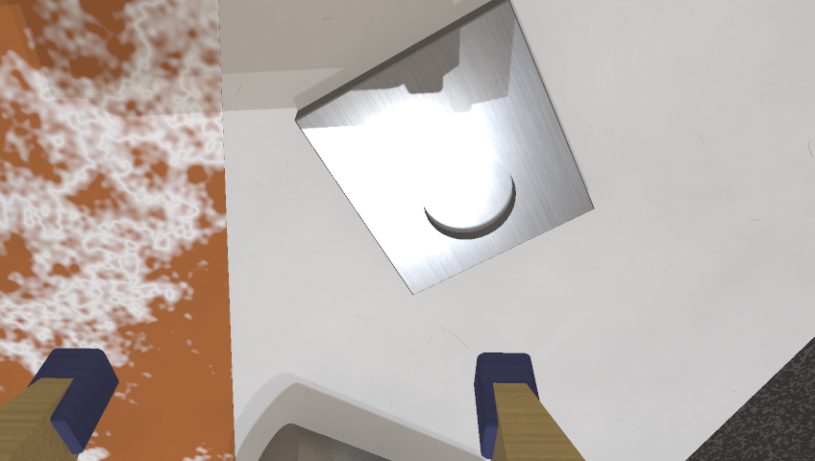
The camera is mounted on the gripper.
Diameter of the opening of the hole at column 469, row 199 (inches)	1.3 inches
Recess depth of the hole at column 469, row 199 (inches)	0.2 inches
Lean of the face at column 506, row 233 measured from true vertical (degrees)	90°
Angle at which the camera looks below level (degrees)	60°
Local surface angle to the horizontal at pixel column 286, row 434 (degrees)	90°
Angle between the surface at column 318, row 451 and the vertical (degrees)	10°
